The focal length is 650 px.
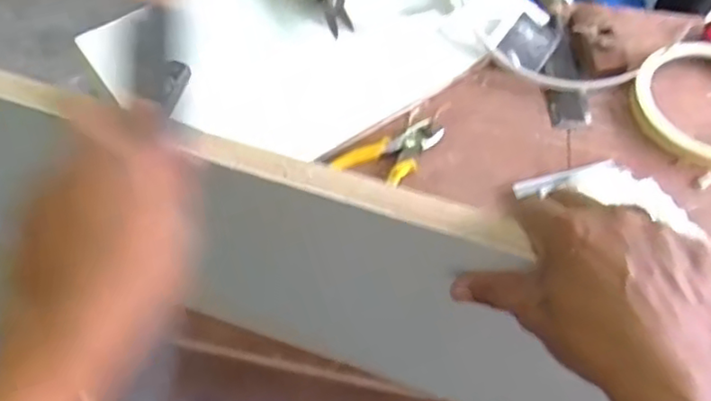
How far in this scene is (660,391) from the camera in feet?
1.09

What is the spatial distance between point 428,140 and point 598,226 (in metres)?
0.49

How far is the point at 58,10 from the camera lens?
6.600 ft

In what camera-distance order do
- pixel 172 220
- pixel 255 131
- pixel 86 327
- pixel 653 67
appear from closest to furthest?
pixel 86 327, pixel 172 220, pixel 255 131, pixel 653 67

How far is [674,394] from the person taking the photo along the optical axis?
33.0cm

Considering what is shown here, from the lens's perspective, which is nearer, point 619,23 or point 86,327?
point 86,327

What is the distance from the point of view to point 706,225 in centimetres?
84.4

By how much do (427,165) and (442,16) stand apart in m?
0.23

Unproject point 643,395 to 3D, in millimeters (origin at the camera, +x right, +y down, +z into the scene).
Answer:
(136, 94, 337)

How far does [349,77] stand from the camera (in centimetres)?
87.2

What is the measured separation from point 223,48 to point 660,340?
0.71 meters

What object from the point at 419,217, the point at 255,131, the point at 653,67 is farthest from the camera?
the point at 653,67

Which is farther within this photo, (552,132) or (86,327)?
(552,132)

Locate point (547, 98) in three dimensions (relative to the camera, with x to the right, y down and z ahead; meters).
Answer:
(0.255, -0.138, 0.937)

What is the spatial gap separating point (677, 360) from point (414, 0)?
2.358 feet

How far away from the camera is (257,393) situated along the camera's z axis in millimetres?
1409

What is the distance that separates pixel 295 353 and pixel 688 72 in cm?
67.1

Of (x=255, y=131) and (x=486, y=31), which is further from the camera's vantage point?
(x=486, y=31)

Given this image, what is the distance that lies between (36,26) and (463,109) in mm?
1695

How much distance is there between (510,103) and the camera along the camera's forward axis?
913 millimetres

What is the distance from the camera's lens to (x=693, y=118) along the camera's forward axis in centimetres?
97.3

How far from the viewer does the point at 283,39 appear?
90.2cm

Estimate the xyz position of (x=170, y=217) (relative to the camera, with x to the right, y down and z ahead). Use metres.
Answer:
(-0.098, 0.009, 0.328)
